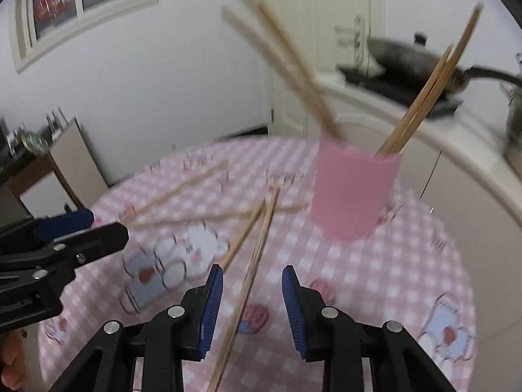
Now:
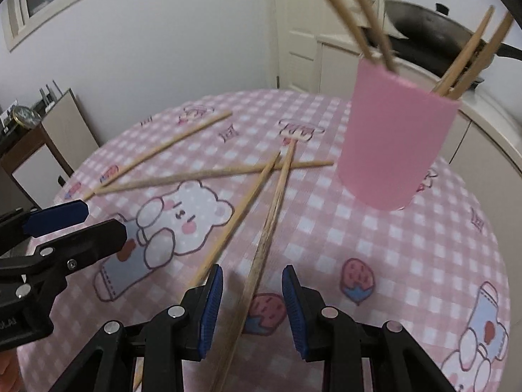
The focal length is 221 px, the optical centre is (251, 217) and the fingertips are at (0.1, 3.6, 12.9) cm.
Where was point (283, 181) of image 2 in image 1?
[267, 222]
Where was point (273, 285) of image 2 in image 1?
[258, 299]
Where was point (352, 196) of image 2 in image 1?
[321, 231]
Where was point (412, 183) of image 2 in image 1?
[367, 219]
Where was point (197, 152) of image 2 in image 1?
[200, 198]
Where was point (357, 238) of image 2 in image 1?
[322, 264]
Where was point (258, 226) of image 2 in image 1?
[247, 258]
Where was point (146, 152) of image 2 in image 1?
[158, 195]
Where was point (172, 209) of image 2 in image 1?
[183, 244]
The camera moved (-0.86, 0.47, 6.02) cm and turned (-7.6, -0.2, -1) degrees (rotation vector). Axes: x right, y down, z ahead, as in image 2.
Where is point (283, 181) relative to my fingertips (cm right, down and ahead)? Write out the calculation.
In image 1: (267, 222)
Lens distortion: small
Without the rotation = (267, 222) rotated by (7.6, 0.2, 1) degrees = (268, 193)
Disparity in x = 268 − 283 = -15 px
Pixels from centre = 268 − 251 = 17 px
Depth = (focal length × move right − pixels from centre × move ahead) ÷ disparity = (221 × (-0.86) − 17 × 6.02) ÷ (-15) = (-190.06 − 102.34) ÷ (-15) = -292.4 ÷ (-15) = 19.5 cm
Right of the camera = (x − centre x) × depth ÷ focal length = (283 − 251) × 19.5 ÷ 221 = 2.8 cm
Down from the camera = (y − centre y) × depth ÷ focal length = (181 − 217) × 19.5 ÷ 221 = -3.2 cm
Offset = (right, down, depth) − fingertips = (2.8, -3.2, 19.5) − (0.1, 3.6, 12.9) = (2.7, -6.8, 6.6) cm
Between the fingers? no
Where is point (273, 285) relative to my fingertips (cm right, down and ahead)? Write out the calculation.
In image 1: (258, 299)
Lens distortion: too large to triangulate
Depth ≈ 13.8 cm
Right of the camera ≈ 1.4 cm
Down from the camera ≈ 4.4 cm
Offset = (right, down, depth) − fingertips = (1.4, 4.4, 13.8) − (0.1, 3.6, 12.9) = (1.3, 0.8, 0.9) cm
Between the fingers? maybe
